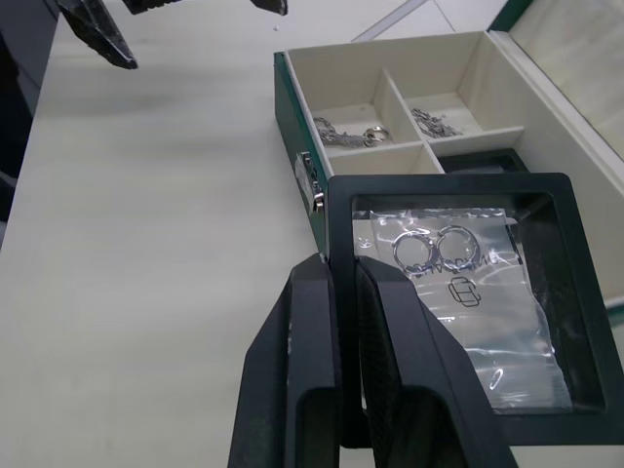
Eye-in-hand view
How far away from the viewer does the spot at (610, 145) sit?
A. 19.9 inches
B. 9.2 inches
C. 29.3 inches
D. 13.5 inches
B
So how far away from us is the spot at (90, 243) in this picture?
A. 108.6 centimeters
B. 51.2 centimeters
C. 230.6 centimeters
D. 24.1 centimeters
D
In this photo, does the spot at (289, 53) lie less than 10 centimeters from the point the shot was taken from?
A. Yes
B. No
B
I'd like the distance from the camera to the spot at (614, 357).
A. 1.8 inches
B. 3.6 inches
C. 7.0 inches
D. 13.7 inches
B
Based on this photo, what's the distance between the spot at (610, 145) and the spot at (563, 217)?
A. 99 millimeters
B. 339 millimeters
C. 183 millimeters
C
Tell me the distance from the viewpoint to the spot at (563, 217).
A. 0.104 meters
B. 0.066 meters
A
